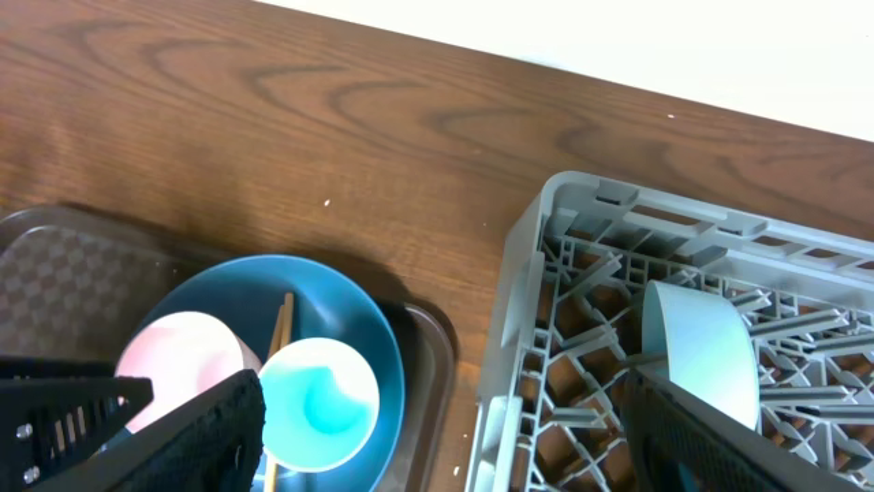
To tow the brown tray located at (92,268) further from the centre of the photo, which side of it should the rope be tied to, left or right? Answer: left
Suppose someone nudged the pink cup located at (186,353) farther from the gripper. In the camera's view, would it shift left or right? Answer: left
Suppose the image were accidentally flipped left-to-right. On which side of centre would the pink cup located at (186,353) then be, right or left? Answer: right
